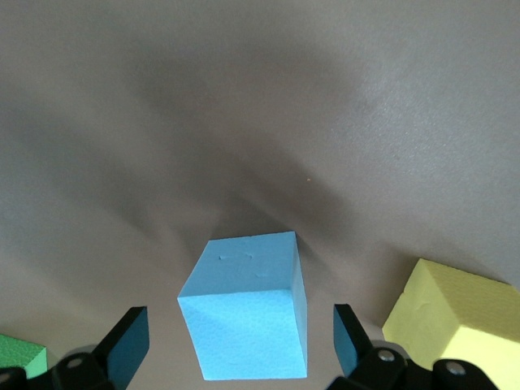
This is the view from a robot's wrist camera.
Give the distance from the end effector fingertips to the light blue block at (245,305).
0.009 metres
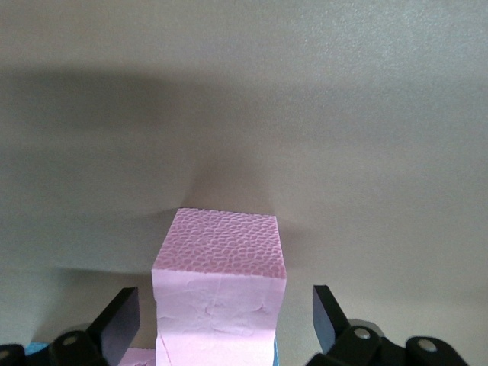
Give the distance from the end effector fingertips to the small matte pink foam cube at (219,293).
0.036 metres
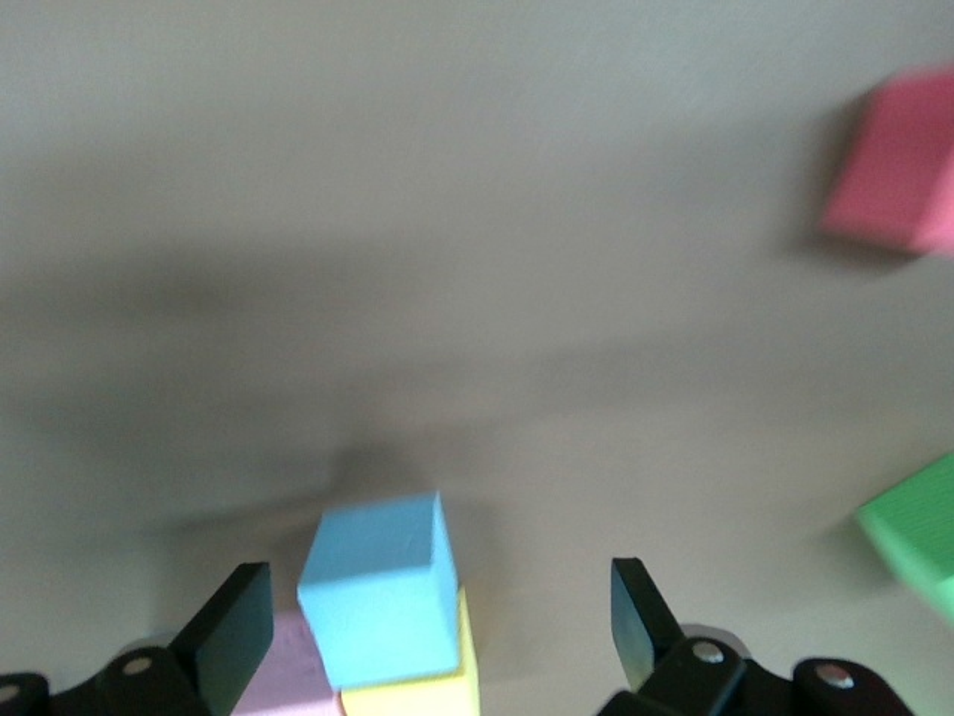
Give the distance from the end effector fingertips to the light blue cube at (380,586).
0.083 metres
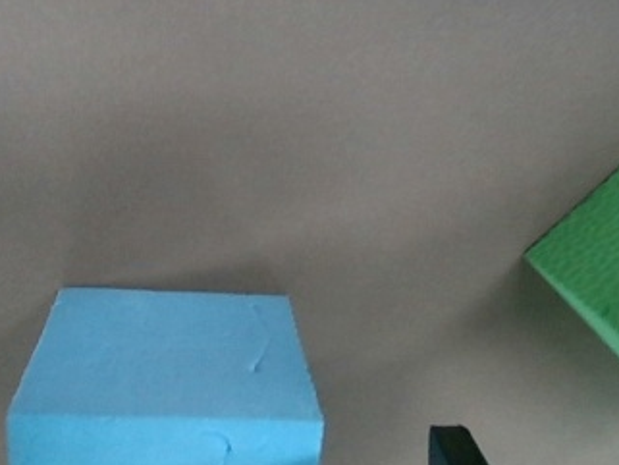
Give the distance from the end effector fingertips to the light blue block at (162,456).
0.023 metres
